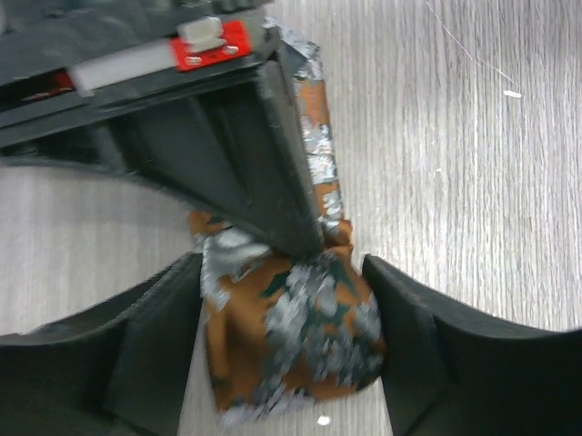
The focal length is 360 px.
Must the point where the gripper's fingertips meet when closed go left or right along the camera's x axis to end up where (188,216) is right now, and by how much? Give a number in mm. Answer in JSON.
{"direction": "left", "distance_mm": 43}

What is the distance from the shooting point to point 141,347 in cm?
8.3

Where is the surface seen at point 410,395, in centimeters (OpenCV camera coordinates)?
(3.1, 4.5, 9.1)

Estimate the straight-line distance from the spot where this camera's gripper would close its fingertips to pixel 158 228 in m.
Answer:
0.067

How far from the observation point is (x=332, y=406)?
0.169 metres

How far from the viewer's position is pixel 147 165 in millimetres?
118

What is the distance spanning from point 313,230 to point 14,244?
5.93 inches

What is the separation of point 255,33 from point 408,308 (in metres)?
0.080

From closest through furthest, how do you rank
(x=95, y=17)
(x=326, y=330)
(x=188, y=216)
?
(x=95, y=17) < (x=326, y=330) < (x=188, y=216)

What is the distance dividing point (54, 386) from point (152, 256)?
12.2 centimetres

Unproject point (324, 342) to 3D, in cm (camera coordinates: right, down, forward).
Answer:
(1.0, 3.7, 10.7)

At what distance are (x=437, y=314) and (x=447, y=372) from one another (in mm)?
16

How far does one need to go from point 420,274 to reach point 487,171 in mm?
61

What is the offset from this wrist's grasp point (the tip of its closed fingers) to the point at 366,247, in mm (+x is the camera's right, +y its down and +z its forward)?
(40, -5, 23)

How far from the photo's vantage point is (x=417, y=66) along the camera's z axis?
17.8 cm

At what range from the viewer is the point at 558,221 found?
6.83 inches

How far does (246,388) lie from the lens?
114 millimetres

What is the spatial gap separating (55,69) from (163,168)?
0.130ft

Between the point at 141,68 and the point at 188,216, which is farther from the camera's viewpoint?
the point at 188,216

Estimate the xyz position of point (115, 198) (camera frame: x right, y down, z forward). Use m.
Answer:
(-0.086, -0.011, 0.174)

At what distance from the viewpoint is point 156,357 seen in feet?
0.301

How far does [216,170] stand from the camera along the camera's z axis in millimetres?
116

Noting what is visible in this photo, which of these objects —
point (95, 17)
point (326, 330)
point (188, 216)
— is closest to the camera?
point (95, 17)

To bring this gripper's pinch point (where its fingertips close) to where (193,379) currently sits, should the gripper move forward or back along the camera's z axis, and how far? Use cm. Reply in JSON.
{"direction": "forward", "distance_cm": 2.0}

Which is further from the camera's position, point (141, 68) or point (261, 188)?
point (261, 188)

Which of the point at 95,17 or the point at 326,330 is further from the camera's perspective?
the point at 326,330

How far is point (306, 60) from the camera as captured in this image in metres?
0.166
